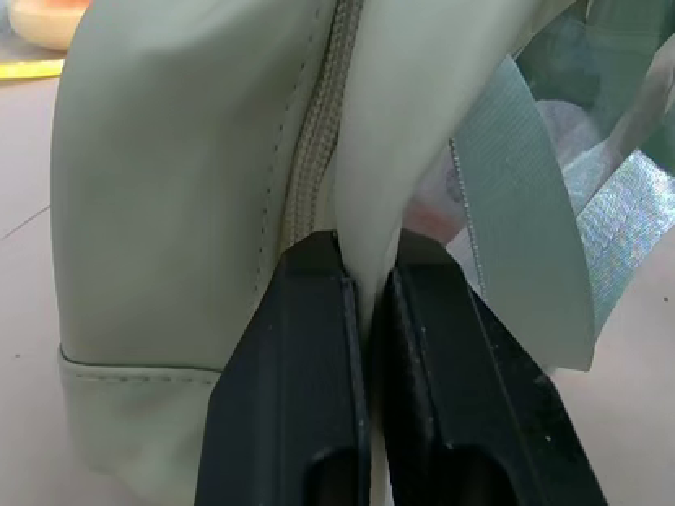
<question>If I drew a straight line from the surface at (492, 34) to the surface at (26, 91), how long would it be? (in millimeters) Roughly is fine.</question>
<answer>Just about 354 mm.</answer>
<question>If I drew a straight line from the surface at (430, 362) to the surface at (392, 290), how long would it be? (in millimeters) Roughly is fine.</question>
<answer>Just about 11 mm.</answer>
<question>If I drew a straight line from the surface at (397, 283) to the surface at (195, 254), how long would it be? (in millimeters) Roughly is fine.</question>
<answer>Just about 47 mm.</answer>
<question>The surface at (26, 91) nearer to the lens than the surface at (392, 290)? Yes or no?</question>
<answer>no</answer>
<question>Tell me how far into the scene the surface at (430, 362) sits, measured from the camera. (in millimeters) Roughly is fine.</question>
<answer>Somewhere near 65 mm.</answer>
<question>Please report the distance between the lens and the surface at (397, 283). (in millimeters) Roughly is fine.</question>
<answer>Its depth is about 74 mm.</answer>
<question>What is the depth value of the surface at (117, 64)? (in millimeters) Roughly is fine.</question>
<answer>I'd say 94 mm.</answer>
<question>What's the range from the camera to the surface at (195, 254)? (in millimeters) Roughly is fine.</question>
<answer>The camera is 110 mm from the surface at (195, 254).</answer>
